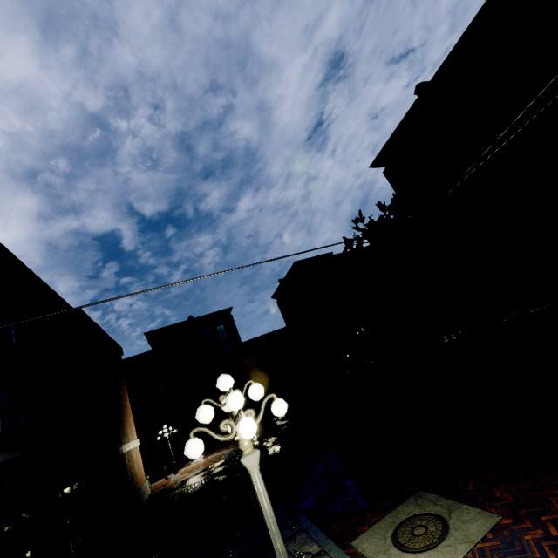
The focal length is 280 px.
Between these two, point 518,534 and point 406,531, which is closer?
point 518,534

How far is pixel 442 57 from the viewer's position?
71375 mm

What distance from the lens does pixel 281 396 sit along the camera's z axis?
36406 millimetres

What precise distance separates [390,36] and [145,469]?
107 m

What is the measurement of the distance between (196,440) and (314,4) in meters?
111

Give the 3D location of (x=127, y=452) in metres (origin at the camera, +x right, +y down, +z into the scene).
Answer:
(-9.05, 10.40, 16.69)

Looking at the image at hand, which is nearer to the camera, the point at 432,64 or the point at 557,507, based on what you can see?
the point at 557,507

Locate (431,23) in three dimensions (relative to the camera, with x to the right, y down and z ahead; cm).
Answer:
(3776, -6330, 6925)

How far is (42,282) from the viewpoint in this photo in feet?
32.9

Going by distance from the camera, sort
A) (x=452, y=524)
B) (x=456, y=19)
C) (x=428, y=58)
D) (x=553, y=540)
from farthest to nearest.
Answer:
(x=428, y=58) → (x=456, y=19) → (x=452, y=524) → (x=553, y=540)

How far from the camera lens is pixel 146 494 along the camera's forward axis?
59.1 feet

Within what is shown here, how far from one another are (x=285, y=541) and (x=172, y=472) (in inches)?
900

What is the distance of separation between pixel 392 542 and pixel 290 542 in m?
2.44

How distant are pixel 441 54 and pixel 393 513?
3868 inches

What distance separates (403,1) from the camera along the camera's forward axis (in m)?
69.9

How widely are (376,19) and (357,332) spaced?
299 ft

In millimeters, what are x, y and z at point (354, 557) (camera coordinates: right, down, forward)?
(1431, 5285, 5293)

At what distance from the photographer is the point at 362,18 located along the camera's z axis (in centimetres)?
7644

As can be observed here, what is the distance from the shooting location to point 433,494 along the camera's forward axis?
19.9 feet

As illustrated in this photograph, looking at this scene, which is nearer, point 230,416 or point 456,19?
point 230,416

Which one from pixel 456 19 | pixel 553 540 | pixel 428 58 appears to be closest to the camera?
pixel 553 540

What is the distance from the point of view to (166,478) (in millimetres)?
21406

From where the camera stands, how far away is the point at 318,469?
1045 centimetres
